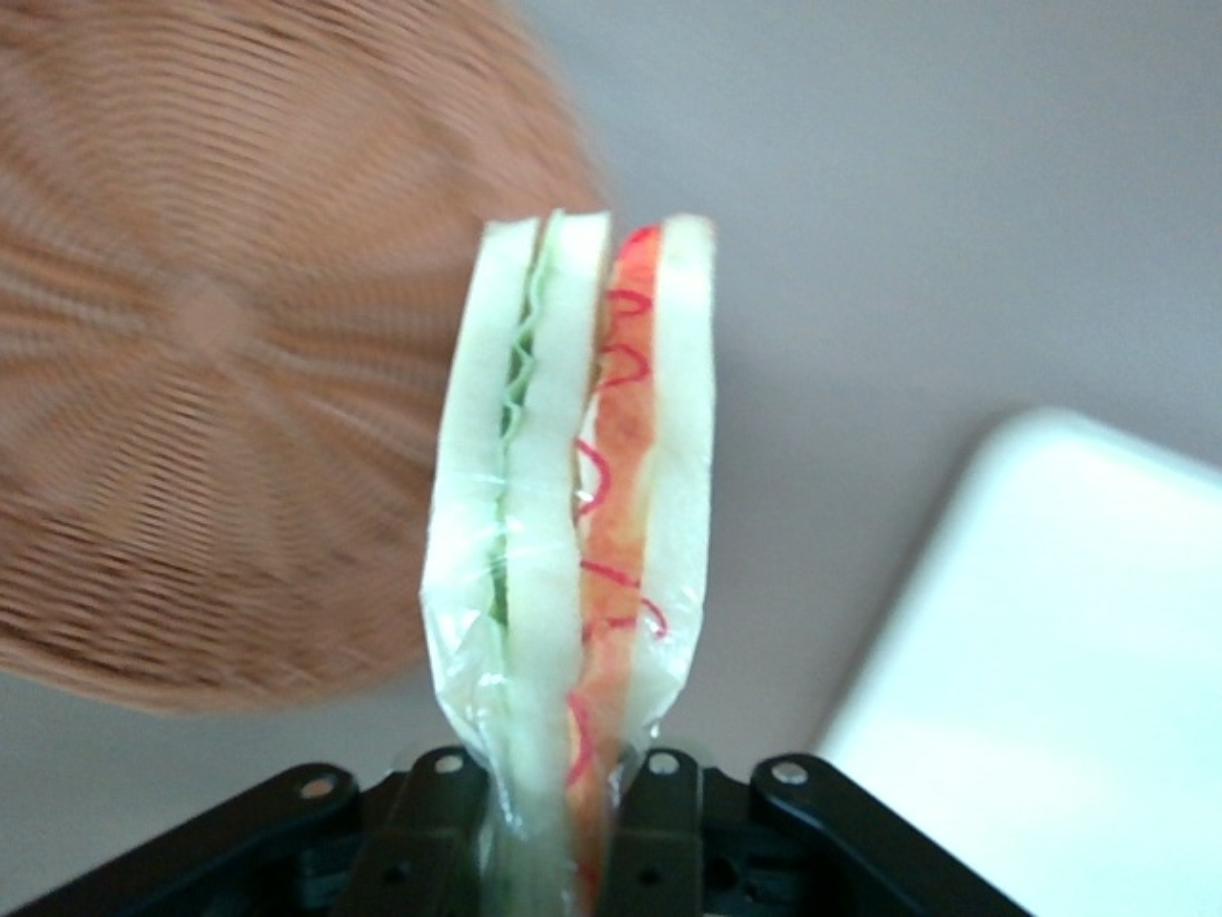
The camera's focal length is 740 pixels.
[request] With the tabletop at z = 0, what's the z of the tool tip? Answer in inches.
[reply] The drop is 6.3 inches.
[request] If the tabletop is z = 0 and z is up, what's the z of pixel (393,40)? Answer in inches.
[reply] It's 0.9 inches up.
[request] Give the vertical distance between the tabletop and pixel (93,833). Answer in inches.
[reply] It's 0.0 inches up.
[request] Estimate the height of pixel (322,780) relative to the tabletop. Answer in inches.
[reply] Its height is 8.1 inches.
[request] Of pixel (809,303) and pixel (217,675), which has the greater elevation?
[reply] It's pixel (217,675).
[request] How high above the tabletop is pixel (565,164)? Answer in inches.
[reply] Its height is 1.9 inches.
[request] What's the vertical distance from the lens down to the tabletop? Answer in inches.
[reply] It's 11.7 inches up.
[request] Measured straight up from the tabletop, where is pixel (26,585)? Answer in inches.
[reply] Its height is 1.4 inches.
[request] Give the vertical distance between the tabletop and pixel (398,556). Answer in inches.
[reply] It's 0.8 inches up.
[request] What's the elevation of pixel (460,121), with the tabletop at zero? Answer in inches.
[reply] Its height is 0.8 inches.
